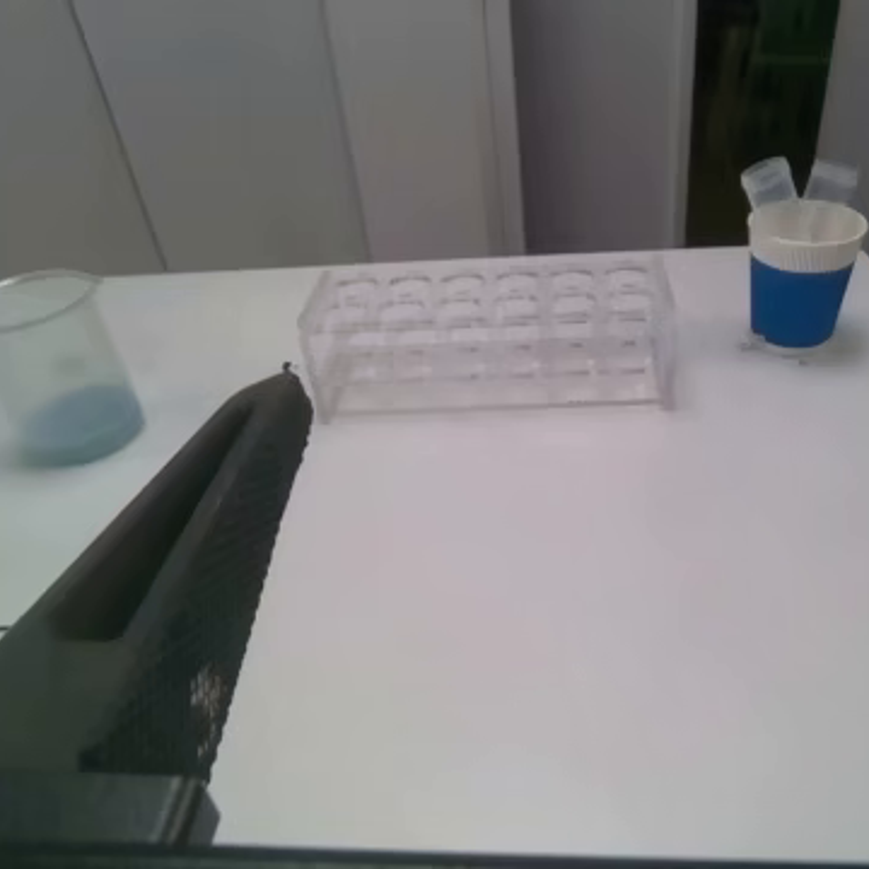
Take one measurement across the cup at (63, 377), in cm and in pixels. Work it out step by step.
True size ≈ 12.3 cm
Edges: (14, 278), (102, 455)
Size in the image = √((102 − 14)² + (455 − 278)²) = 198 px
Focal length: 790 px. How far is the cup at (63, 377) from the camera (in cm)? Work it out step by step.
Depth = focal length × true size ÷ size in the image = 790 × 12.3 ÷ 198 = 49.1 cm
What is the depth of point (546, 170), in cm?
134.8
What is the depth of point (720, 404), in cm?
51.7
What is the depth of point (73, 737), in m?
0.066
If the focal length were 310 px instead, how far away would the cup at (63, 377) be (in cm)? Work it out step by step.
Depth = focal length × true size ÷ size in the image = 310 × 12.3 ÷ 198 = 19.3 cm
